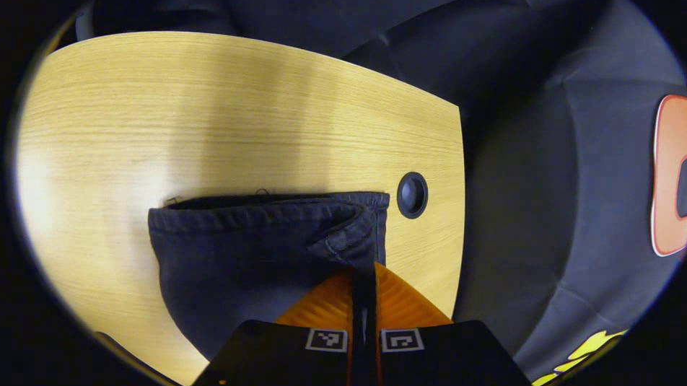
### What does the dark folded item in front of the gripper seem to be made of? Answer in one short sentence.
It seems to be made of dark denim fabric.

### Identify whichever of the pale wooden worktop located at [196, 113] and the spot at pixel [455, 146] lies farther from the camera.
The spot at pixel [455, 146]

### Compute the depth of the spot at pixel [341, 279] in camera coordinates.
About 5.1 inches

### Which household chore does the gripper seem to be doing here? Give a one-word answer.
Folding

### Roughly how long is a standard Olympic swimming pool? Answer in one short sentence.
A standard Olympic swimming pool is 50 metres long.

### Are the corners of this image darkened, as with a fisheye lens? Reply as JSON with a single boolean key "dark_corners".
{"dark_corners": true}

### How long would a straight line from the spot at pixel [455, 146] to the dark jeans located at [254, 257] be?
About 12.8 inches

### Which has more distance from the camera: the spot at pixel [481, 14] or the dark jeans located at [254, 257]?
The spot at pixel [481, 14]

